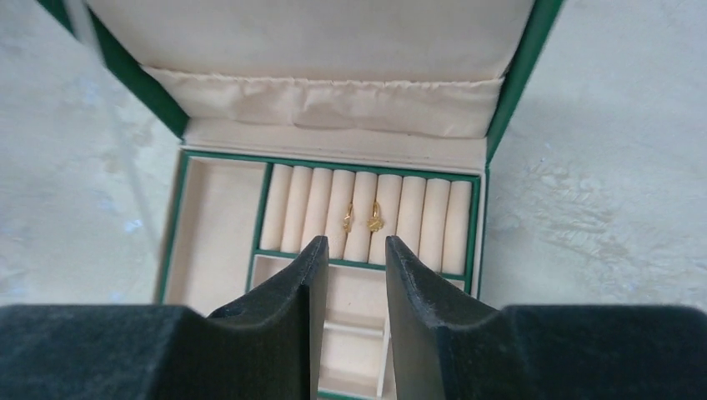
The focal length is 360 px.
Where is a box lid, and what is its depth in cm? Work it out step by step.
Position in the image: (416, 67)
Endpoints: (122, 81), (525, 81)
Size in pixels = 525 − 122 = 403 px
True size ≈ 22.9 cm
Depth = focal length × true size / size in pixels = 360 × 22.9 / 403 = 20.5 cm
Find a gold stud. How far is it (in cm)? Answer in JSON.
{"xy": [376, 224], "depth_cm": 24.3}
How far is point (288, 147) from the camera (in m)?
0.257
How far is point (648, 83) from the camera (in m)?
0.285
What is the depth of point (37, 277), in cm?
34.2
